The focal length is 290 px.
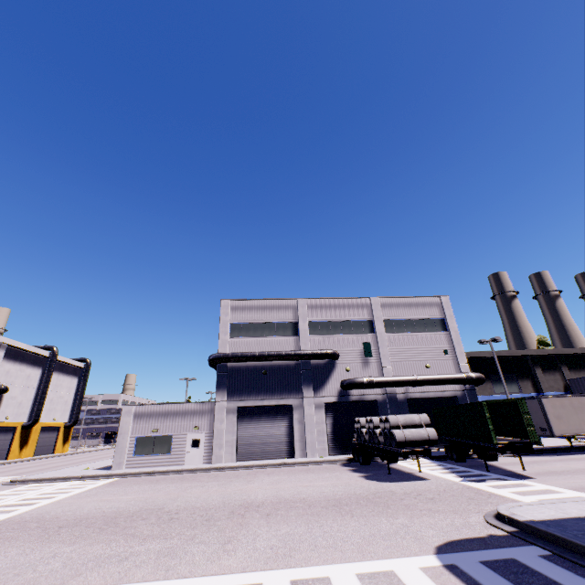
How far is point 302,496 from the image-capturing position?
42.9 ft

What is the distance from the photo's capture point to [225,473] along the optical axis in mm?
20719

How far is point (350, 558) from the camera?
22.7 ft

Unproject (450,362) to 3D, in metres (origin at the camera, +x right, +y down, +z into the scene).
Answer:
(16.05, 7.12, 29.77)

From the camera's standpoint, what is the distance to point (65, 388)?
5394cm

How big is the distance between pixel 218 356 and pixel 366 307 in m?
16.1

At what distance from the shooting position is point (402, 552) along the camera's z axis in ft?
23.3

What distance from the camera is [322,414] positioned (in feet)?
88.1

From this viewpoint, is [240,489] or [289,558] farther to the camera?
[240,489]

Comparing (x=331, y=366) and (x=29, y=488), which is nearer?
(x=29, y=488)

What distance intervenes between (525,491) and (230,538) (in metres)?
11.9

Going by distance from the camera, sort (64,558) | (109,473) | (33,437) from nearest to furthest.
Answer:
(64,558)
(109,473)
(33,437)

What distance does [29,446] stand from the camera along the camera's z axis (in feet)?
148

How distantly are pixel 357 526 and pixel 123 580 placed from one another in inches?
249

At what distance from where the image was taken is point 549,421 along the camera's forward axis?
21.4 metres

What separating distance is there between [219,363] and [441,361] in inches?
872

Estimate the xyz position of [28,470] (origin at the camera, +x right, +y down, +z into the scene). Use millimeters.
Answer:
(-26948, 18168, 29891)

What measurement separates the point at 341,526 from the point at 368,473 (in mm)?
9894

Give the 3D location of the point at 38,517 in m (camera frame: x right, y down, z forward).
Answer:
(-10.34, 9.18, 11.92)

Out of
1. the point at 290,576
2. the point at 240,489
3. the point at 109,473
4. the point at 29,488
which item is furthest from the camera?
the point at 109,473

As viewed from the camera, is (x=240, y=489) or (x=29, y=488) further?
(x=29, y=488)

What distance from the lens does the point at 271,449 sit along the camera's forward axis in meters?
25.7

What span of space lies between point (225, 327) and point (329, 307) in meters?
11.1
